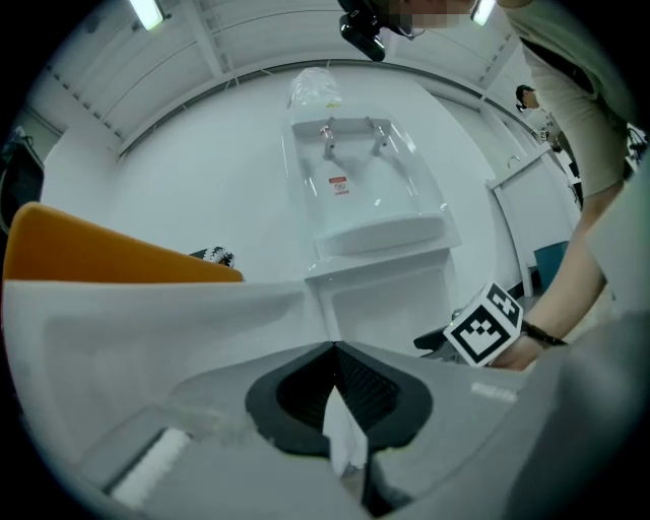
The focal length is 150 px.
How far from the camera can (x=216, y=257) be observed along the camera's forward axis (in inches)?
23.24

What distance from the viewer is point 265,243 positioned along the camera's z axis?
0.637m

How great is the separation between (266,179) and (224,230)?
0.328 m

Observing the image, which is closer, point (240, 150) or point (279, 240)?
point (279, 240)

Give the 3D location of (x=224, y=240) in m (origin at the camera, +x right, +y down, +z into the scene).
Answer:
(-0.491, -0.107, 0.644)

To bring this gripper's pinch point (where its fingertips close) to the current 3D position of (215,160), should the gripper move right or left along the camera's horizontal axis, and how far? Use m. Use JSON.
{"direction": "left", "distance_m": 0.724}

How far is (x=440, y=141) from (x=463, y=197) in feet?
1.588

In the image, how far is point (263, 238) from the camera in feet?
2.102

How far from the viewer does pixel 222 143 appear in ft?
2.526

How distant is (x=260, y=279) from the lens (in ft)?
2.011

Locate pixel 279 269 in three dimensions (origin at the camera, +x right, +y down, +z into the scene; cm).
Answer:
(-20.2, 3.0, 61.9)

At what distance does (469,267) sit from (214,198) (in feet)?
4.462

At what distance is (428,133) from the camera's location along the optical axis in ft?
2.560

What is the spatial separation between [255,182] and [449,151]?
1260 mm

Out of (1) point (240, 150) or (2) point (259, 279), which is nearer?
(2) point (259, 279)

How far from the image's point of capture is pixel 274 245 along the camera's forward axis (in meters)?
0.635

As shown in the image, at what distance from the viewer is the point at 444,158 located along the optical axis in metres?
0.736

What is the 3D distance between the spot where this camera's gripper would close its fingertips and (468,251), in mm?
864

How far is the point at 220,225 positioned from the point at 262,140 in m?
0.588

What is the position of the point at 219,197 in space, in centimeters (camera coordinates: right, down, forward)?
(-58.1, -35.0, 68.6)

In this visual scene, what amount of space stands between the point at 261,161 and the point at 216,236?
1.526 ft

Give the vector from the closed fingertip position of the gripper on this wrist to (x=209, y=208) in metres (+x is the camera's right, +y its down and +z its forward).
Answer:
(-0.644, -0.343, 0.568)

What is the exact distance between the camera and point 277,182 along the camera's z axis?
2.245 ft
